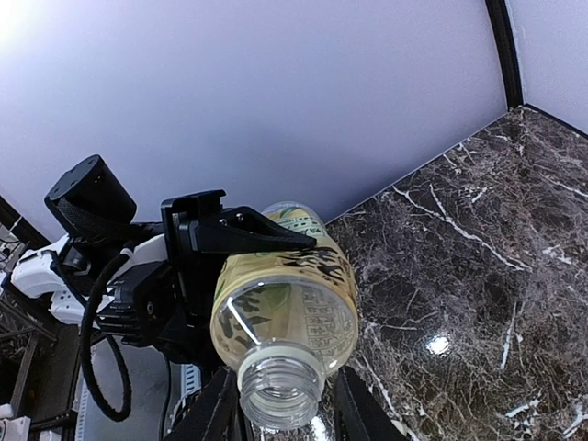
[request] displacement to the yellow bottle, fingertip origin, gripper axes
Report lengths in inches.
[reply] left: 0.0 inches / up: 0.0 inches / forward: 1.1 inches
